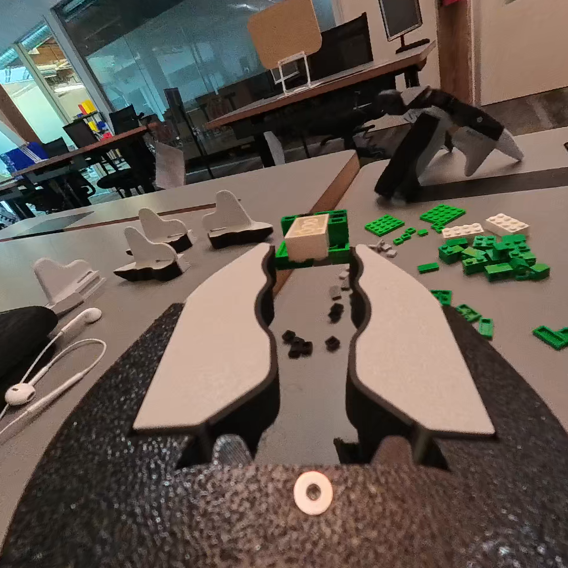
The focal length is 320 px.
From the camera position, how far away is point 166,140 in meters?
4.617

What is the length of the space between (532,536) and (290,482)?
3.5 cm

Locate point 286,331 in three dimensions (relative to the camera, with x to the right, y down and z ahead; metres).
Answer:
(0.004, 0.035, 0.253)

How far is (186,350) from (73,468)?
0.096 ft

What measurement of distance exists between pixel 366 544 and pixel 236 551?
0.018m

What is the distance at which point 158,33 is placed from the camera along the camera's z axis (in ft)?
13.202

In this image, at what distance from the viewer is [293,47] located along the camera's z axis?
4.984 ft

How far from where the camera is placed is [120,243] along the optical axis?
52.2cm

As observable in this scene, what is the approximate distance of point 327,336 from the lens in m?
0.240

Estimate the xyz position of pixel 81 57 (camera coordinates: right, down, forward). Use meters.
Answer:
(-2.814, -3.228, 4.629)

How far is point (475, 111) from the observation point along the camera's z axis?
1.041ft

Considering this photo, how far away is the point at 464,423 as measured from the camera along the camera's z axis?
62 millimetres

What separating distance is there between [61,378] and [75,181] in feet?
13.176

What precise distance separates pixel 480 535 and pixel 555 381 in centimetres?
15.9

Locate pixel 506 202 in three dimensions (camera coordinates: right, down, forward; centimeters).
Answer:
(22.6, -8.4, 30.0)

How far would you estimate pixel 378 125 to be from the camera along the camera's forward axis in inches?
138.13

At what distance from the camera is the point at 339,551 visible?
45 mm
